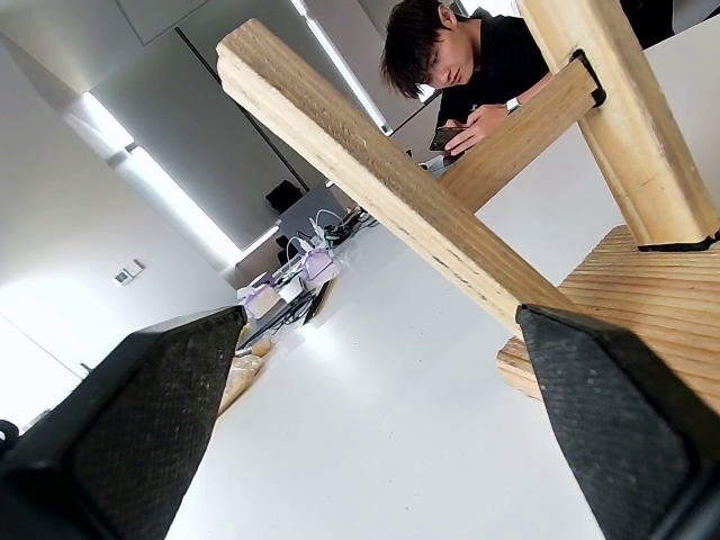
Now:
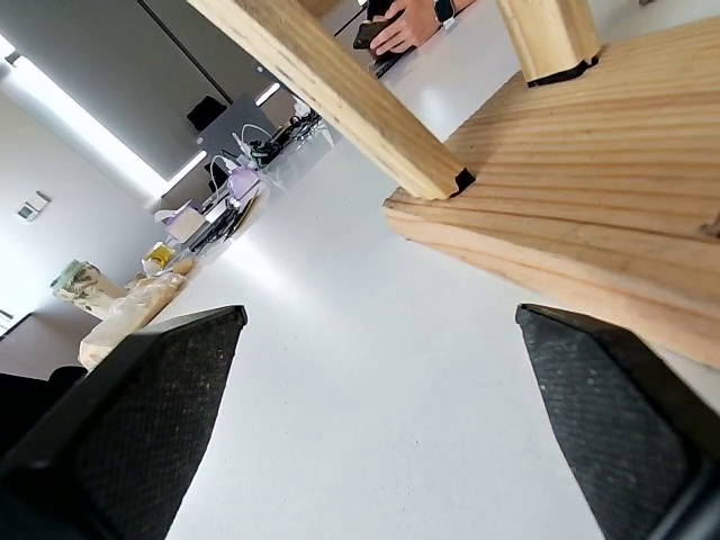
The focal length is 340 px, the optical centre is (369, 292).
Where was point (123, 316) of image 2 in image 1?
hidden
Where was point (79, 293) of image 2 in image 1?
hidden
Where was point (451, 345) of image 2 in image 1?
out of view
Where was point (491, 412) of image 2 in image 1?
out of view
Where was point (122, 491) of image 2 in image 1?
on the gripper
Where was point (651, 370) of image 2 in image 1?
on the gripper
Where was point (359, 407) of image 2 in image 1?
out of view
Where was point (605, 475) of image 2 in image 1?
on the gripper
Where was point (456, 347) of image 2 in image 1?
out of view
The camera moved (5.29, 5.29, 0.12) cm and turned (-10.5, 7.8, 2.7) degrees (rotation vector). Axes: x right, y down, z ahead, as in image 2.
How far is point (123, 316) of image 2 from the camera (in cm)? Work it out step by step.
In image 1: hidden, so can't triangulate
Depth by eye ≈ 55.5 cm
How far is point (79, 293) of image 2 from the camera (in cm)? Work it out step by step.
In image 1: hidden, so can't triangulate
Depth by eye ≈ 64.6 cm
